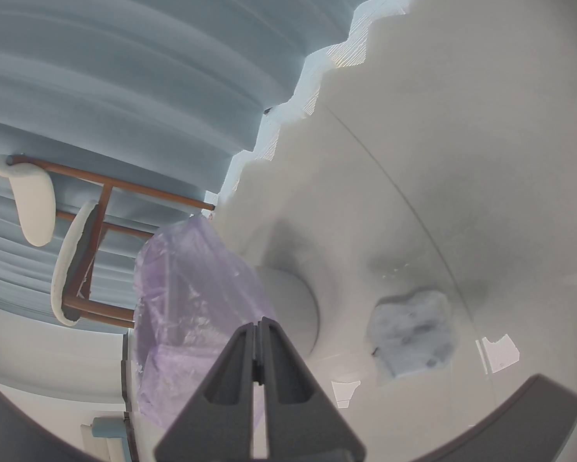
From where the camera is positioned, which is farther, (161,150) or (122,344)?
(122,344)

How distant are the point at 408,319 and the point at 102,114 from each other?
767 mm

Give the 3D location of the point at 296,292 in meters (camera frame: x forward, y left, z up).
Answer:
(0.303, -0.013, -0.093)

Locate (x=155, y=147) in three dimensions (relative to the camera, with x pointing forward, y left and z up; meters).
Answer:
(0.481, 0.383, 0.243)

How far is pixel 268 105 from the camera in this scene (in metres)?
0.520

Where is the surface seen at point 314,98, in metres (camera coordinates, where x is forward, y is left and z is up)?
(0.417, -0.069, 0.306)

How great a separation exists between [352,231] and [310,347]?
0.621 ft

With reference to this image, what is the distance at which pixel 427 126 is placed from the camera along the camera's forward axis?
23.3cm

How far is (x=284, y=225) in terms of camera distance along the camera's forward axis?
1.359 ft

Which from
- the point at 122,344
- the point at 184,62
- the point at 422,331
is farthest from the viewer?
the point at 122,344

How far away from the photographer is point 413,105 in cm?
24.9

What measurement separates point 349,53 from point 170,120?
1.622 feet

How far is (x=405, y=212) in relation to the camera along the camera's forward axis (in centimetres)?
24.6

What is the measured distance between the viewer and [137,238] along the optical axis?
80.0 cm

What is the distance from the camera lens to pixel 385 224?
0.263m

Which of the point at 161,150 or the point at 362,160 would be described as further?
the point at 161,150

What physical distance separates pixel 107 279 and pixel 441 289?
4.930 ft

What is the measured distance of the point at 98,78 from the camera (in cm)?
24.4

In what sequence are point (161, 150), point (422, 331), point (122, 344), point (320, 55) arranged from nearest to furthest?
point (422, 331) → point (320, 55) → point (161, 150) → point (122, 344)

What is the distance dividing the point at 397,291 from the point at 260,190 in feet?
1.273

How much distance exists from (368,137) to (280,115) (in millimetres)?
304

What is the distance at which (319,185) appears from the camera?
0.367m

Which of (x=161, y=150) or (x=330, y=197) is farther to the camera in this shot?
(x=161, y=150)
